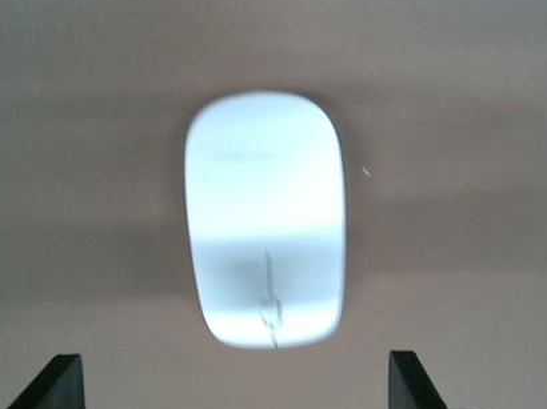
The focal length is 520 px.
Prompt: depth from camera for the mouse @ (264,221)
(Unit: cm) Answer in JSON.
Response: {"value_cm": 20.3}

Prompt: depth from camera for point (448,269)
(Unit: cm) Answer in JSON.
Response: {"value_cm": 23.3}

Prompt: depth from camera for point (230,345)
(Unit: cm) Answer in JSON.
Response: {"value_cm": 24.8}

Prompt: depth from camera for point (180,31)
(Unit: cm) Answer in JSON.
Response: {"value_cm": 18.2}

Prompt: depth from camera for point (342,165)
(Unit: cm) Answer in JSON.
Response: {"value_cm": 19.6}

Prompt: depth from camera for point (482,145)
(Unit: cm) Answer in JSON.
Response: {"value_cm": 20.6}

